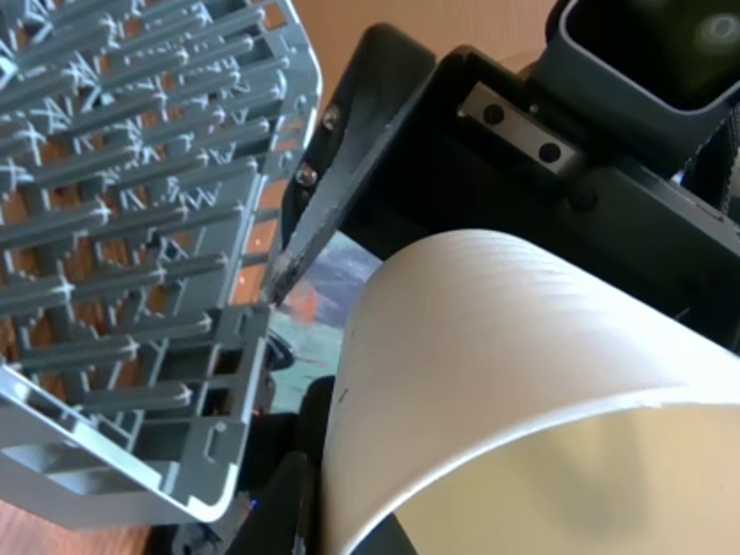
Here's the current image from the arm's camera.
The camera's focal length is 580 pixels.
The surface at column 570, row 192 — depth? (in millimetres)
165
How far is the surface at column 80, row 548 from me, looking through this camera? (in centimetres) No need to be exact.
35
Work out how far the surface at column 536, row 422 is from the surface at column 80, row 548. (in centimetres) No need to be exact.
38
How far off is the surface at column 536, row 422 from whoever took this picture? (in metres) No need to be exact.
0.06
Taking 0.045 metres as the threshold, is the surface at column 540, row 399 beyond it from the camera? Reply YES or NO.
YES.
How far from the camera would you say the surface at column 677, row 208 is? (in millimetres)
159
